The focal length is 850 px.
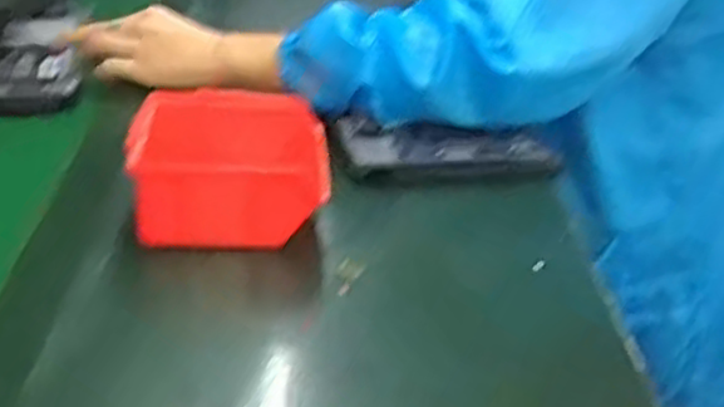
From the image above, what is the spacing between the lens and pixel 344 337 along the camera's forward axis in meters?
0.528

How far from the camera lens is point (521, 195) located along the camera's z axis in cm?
66.7

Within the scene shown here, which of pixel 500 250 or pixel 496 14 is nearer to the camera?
pixel 500 250

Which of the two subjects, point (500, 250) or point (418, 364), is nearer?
point (418, 364)

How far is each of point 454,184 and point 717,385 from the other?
54.1 cm

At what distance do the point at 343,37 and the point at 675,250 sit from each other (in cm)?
42.6

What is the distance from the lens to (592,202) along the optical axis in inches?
33.92

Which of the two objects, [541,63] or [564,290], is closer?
[564,290]

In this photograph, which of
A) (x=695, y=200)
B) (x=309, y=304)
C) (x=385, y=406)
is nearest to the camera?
(x=385, y=406)

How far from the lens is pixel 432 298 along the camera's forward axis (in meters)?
0.562

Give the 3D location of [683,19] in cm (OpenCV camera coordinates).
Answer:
(29.6, -17.0, 80.0)

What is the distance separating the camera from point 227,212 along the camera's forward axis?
56.4 cm

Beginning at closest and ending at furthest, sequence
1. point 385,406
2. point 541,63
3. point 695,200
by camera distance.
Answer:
1. point 385,406
2. point 541,63
3. point 695,200

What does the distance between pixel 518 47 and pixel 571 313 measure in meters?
0.240

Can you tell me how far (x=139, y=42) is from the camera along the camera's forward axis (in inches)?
31.60

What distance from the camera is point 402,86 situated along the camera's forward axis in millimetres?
712

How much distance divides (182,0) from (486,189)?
2.526 ft

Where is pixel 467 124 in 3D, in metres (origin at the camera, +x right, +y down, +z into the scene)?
(0.089, -0.067, 0.725)

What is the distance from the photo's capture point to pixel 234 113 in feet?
2.049

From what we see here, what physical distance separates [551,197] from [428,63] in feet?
0.491

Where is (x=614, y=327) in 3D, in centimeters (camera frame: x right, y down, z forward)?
(16.2, 8.0, 55.3)

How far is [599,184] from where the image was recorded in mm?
857

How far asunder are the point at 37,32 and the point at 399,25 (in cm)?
41.9
